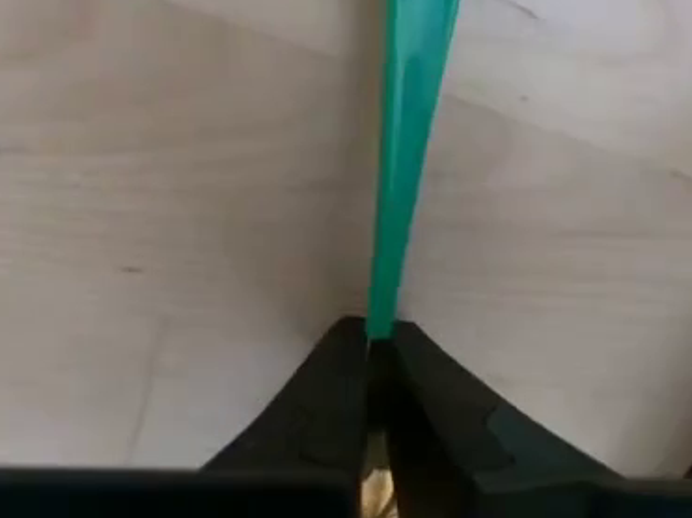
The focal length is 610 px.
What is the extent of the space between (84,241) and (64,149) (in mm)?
15

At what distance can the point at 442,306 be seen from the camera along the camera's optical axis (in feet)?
0.375

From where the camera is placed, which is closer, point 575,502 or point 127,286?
point 575,502

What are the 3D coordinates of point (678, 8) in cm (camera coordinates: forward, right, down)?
(9.7, 5.2, -4.0)

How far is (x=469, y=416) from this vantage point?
0.233 feet

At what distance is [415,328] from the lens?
0.333ft

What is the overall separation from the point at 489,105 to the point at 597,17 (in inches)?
0.82

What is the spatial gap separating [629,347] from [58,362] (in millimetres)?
112

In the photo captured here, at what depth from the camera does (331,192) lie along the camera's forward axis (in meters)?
0.099

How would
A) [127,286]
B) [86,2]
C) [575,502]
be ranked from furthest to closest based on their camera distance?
[127,286] > [86,2] > [575,502]

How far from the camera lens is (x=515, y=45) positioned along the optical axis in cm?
9.4

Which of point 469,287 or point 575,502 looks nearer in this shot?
point 575,502

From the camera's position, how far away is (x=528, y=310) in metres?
0.119

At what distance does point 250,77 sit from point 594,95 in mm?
56

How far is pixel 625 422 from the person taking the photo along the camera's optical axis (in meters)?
0.141

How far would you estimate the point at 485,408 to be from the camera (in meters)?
0.073

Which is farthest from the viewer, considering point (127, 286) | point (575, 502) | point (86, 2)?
point (127, 286)

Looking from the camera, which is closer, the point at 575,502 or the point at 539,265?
the point at 575,502

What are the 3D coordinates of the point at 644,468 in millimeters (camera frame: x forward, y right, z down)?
(151, 71, 50)

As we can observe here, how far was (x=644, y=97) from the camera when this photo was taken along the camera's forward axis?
0.338 ft

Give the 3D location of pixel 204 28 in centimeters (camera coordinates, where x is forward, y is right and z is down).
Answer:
(8.2, -2.0, -3.2)

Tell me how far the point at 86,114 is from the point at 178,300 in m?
0.034

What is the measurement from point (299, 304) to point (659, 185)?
0.225 feet
